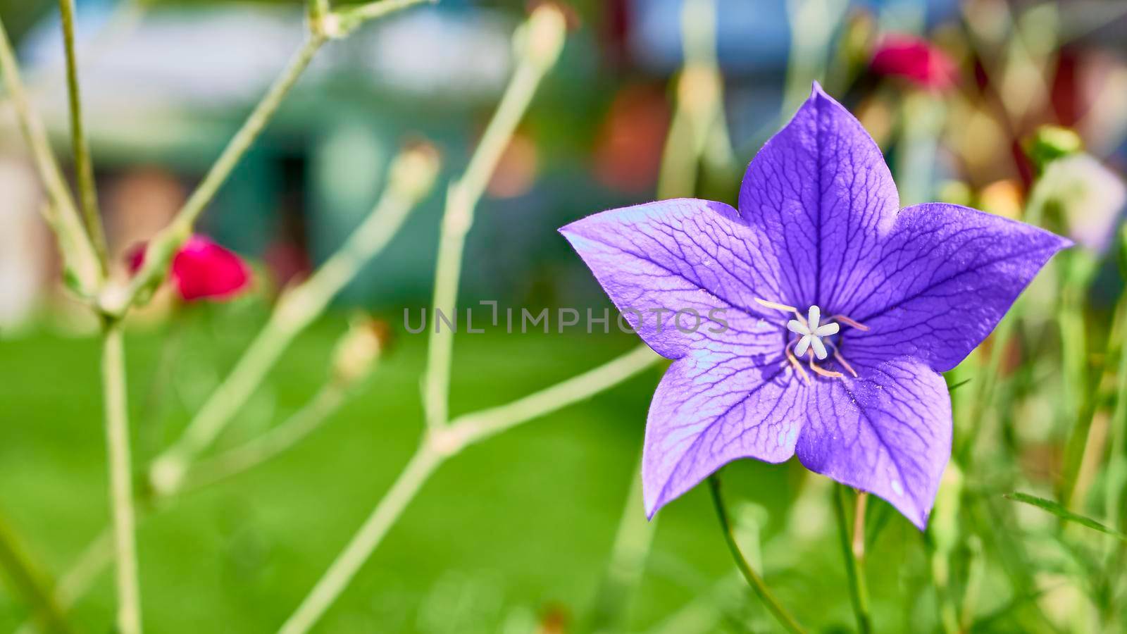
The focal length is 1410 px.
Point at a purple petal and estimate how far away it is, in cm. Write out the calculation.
Location: (820, 201)
Endpoints: (818, 305), (820, 88)
Apparent span = √((820 - 818)² + (305 - 88)²) = 217 px
Real span ≈ 2.9 cm
Distance from the camera = focal length · real span / apparent span = 1410 · 2.9 / 217 = 18.8 cm
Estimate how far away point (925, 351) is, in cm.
18.3
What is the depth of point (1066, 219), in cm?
23.8
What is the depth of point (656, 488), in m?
0.17
